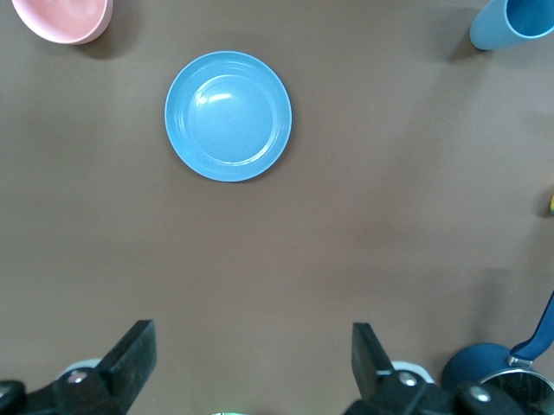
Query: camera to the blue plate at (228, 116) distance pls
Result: about 21.3 inches
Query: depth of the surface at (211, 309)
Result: about 24.1 inches
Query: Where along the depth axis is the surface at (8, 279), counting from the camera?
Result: about 24.0 inches
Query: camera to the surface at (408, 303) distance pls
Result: about 23.8 inches
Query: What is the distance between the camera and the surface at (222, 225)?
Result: about 22.9 inches
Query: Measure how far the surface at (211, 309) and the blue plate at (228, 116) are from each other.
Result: about 13.5 inches
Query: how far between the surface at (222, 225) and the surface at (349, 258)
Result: about 9.1 inches
